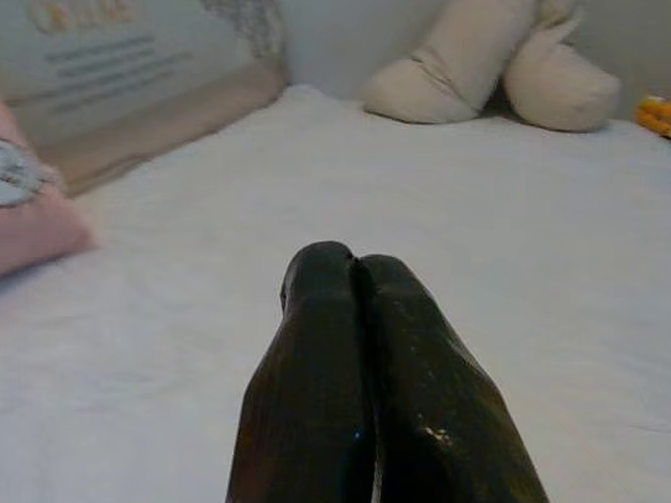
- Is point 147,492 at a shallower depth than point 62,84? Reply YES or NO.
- YES
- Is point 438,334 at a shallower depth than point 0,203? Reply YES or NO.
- YES
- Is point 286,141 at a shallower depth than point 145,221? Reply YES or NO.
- NO
